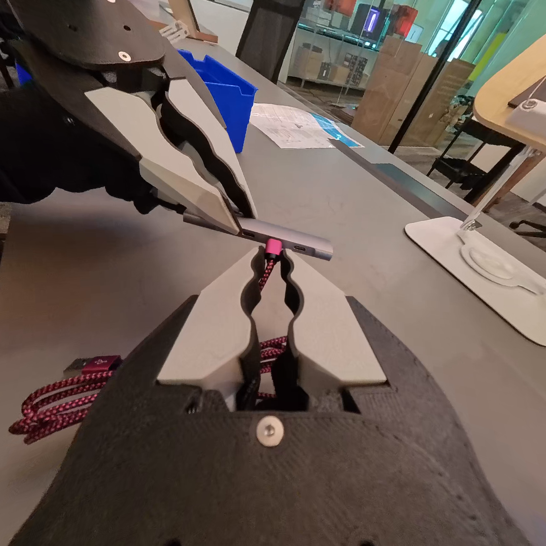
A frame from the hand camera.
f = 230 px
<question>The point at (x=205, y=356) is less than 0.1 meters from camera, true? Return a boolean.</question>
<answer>true</answer>
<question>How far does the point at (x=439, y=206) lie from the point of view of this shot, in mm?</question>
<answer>about 468 millimeters</answer>
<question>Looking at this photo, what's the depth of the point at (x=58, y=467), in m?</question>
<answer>about 0.125 meters</answer>
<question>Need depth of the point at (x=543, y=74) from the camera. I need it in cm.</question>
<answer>about 26.7 centimeters</answer>
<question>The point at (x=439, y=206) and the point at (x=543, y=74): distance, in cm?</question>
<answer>about 22.4 centimeters</answer>
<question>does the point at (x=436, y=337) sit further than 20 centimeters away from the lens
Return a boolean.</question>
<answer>true</answer>
